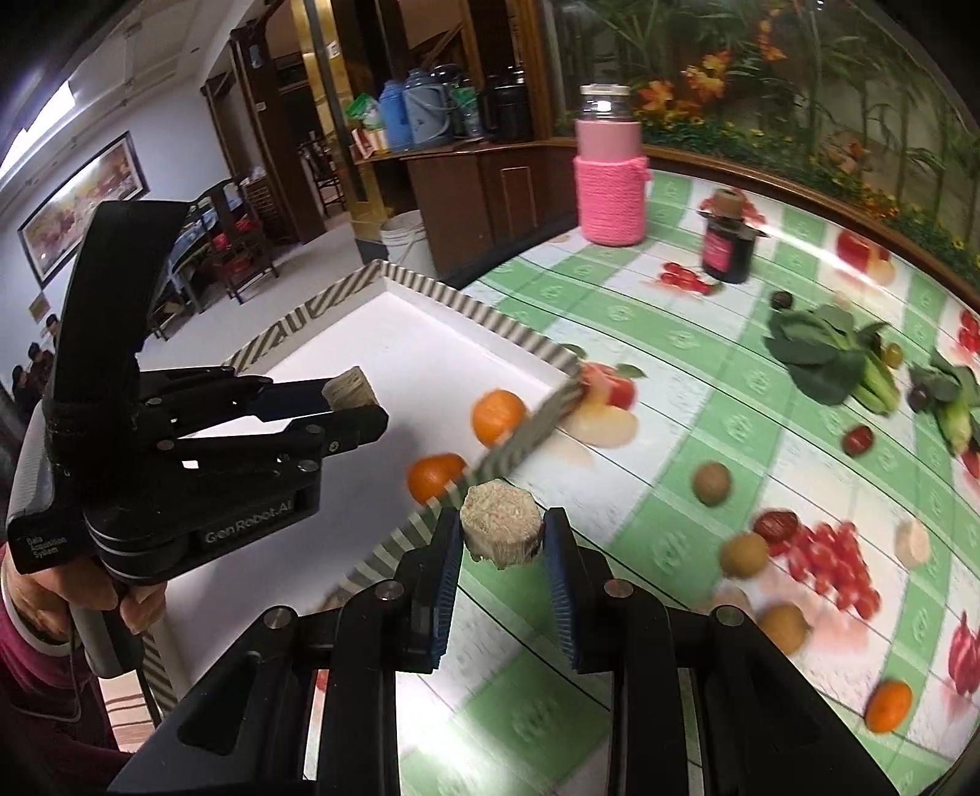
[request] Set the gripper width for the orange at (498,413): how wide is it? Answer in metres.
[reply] approximately 0.031 m
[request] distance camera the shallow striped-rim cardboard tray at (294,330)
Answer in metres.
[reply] approximately 0.282 m
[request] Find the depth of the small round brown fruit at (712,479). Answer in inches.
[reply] approximately 6.7 in
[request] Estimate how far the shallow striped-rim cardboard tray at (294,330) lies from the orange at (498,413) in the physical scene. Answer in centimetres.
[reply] approximately 20.7 cm
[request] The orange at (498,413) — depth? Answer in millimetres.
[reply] approximately 200 mm
